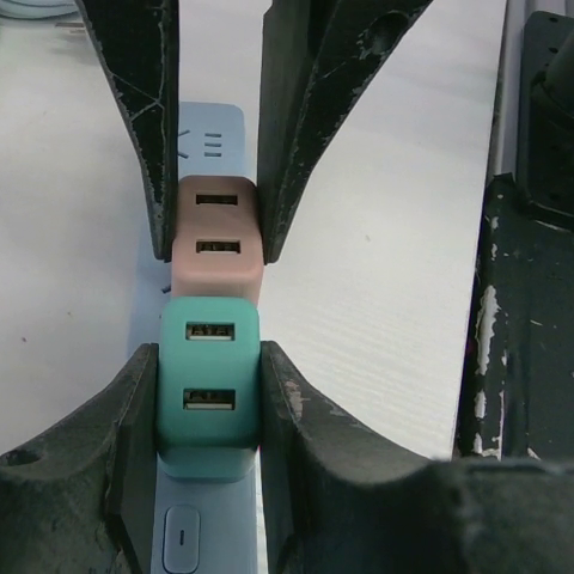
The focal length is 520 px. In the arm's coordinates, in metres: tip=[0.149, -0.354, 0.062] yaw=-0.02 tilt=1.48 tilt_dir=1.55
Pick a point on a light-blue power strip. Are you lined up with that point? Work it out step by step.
Light-blue power strip: pixel (205, 544)
Spot straight below the gripper: (211, 353)
Error right in the image ≈ -0.001 m
Error up in the image ≈ -0.047 m
Image right, in the arm's axes = (cos(yaw), sin(yaw)) = (cos(-0.02), sin(-0.02)) = (1.000, -0.020)
Image up, in the arm's axes = (-sin(yaw), cos(yaw)) = (0.020, 1.000)
Move = error right × image right + error up × image up = -0.001 × (1.000, -0.020) + (-0.047) × (0.020, 1.000) = (-0.002, -0.047) m
Target = tip + move = (0.149, -0.354) + (-0.002, -0.047) = (0.147, -0.401) m
Length of the move = √((-0.002)² + (-0.047)²) = 0.047 m
Lined up (within 0.02 m)? 0.047 ≥ 0.02, so no
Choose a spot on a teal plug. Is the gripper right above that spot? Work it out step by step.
Teal plug: pixel (208, 355)
Spot straight below the gripper: (211, 353)
Error right in the image ≈ -0.002 m
Error up in the image ≈ -0.011 m
Image right, in the arm's axes = (cos(yaw), sin(yaw)) = (cos(-0.02), sin(-0.02)) = (1.000, -0.020)
Image up, in the arm's axes = (-sin(yaw), cos(yaw)) = (0.020, 1.000)
Move = error right × image right + error up × image up = -0.002 × (1.000, -0.020) + (-0.011) × (0.020, 1.000) = (-0.002, -0.011) m
Target = tip + move = (0.149, -0.354) + (-0.002, -0.011) = (0.147, -0.365) m
Length of the move = √((-0.002)² + (-0.011)²) = 0.011 m
Lined up (within 0.02 m)? 0.011 < 0.02, so yes
